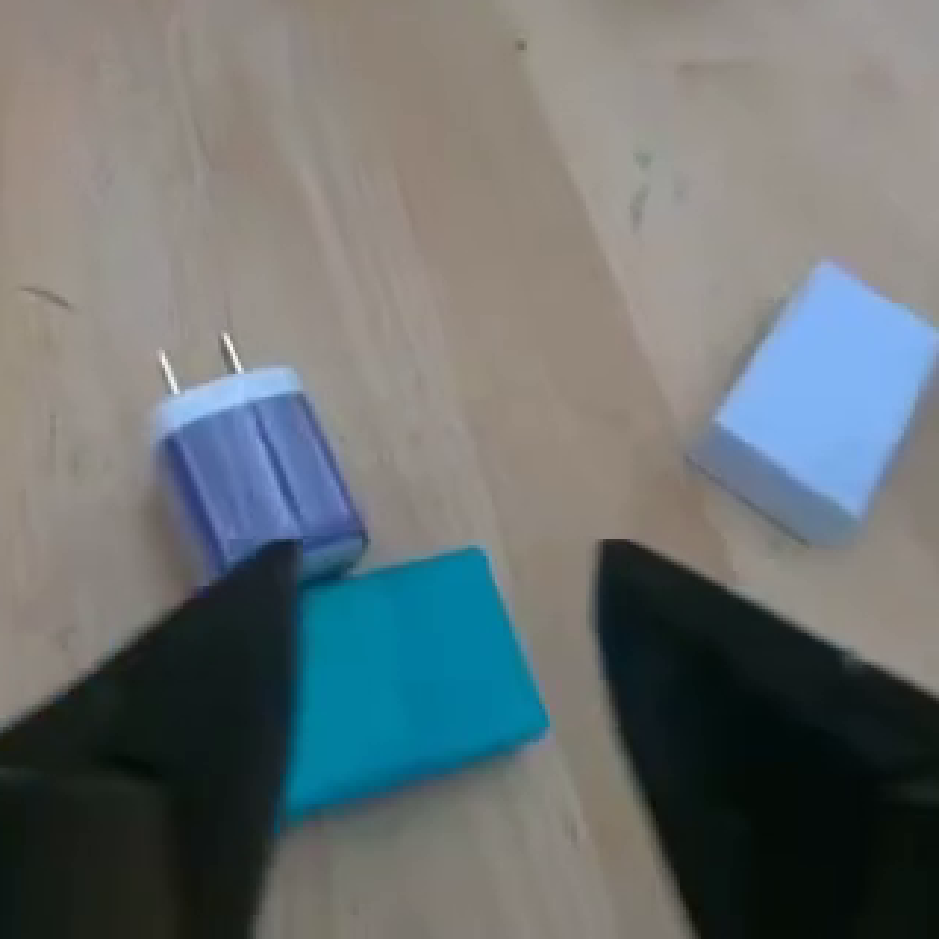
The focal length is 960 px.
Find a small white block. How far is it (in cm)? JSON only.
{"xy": [799, 448], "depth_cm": 19.7}
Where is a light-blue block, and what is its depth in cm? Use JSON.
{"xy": [419, 699], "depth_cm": 15.7}
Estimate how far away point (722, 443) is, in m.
0.201
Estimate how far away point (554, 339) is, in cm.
22.1
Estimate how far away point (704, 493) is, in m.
0.207
